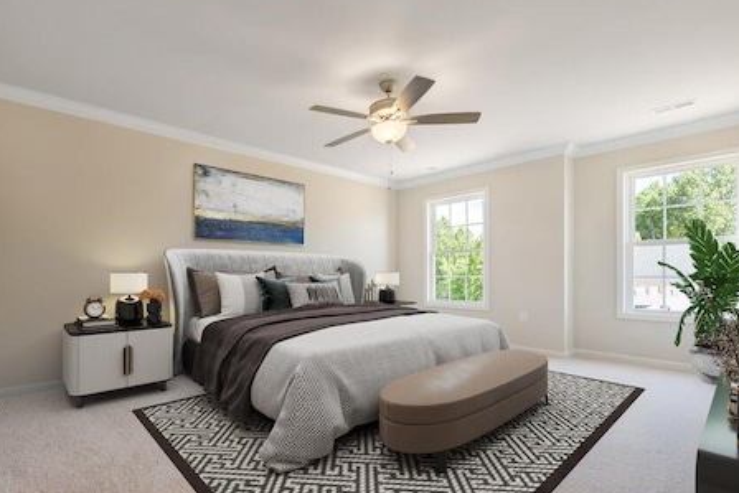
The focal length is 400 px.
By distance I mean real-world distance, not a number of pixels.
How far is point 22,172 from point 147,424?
7.83 feet

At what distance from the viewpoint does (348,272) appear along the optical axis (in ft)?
18.0

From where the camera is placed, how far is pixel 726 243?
439cm

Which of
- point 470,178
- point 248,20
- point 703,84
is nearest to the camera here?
point 248,20

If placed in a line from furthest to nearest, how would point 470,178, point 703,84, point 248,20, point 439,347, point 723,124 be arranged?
point 470,178 > point 723,124 > point 703,84 > point 439,347 > point 248,20

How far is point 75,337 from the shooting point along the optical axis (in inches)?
106

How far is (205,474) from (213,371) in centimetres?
103

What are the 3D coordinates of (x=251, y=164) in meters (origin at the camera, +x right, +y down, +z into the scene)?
(-1.48, -0.99, 4.79)

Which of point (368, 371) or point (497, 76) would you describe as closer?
point (368, 371)

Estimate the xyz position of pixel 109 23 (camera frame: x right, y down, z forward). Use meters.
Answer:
(-1.64, -1.38, 2.39)

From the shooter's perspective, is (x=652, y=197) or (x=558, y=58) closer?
(x=558, y=58)

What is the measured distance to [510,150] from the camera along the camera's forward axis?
5.48m

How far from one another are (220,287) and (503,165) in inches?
162

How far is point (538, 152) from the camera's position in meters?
5.52

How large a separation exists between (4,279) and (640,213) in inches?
256

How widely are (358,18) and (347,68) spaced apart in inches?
22.3

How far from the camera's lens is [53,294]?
3.11 meters

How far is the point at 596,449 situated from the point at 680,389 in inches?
74.4

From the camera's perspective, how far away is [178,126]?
13.1 feet

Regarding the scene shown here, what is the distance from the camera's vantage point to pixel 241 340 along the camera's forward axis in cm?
275

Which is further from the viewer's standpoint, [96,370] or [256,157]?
[256,157]

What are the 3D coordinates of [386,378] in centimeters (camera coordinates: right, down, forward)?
(9, 86, 256)

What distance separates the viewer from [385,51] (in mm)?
2905
